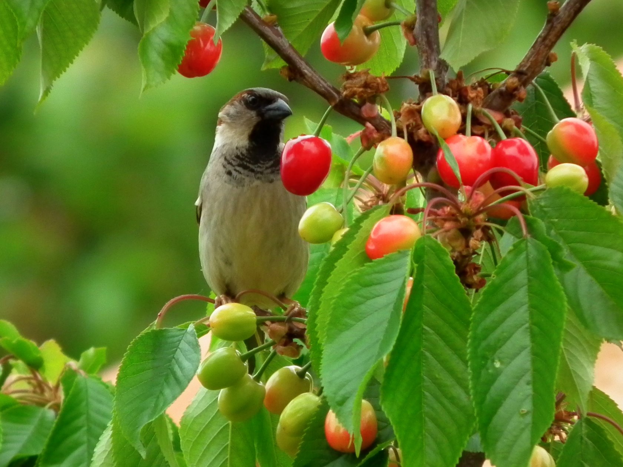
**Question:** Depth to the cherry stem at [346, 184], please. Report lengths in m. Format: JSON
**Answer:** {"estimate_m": 0.544}

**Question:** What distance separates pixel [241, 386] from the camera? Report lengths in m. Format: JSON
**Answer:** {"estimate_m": 0.572}

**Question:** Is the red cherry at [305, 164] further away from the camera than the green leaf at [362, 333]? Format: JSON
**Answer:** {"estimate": true}

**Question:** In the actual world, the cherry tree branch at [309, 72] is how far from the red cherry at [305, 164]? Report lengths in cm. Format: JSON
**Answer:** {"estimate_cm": 4.5}

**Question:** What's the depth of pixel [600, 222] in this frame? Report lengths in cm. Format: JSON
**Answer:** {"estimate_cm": 47.7}

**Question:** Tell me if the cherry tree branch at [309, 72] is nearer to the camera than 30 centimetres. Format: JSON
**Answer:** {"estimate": false}

